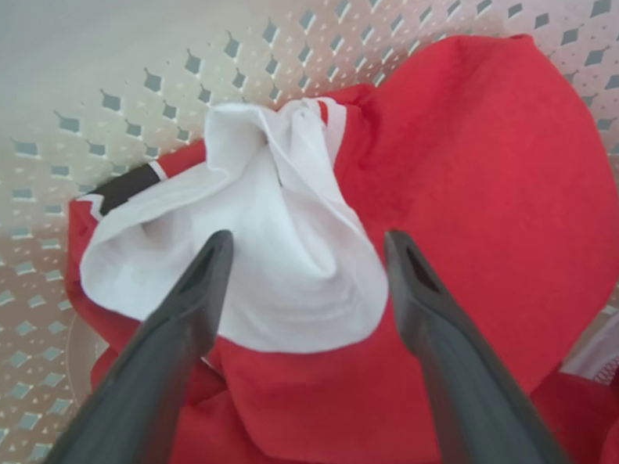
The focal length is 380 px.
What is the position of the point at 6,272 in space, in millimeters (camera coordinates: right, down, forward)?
(-110, 15, 135)

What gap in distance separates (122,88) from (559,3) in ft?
0.540

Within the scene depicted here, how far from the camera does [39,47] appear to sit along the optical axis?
88 millimetres

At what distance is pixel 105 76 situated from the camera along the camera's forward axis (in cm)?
10.6

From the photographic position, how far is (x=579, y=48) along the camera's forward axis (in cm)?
15.1

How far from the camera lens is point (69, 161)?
0.410ft

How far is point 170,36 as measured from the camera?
10.7cm

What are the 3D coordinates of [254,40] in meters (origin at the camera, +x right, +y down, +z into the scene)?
(-0.018, -0.064, 0.126)

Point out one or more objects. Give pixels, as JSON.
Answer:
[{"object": "crumpled white sleeve", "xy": [283, 267]}]

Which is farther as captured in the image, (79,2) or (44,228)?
(44,228)

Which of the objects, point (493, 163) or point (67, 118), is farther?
point (493, 163)

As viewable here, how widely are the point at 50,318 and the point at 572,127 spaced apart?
228mm

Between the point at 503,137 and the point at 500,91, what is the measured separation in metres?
0.018

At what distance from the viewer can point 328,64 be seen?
15.9 centimetres

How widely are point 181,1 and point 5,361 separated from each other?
0.456 ft

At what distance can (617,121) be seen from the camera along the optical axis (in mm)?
155

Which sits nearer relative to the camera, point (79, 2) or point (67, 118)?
point (79, 2)

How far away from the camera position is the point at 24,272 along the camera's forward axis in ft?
0.468
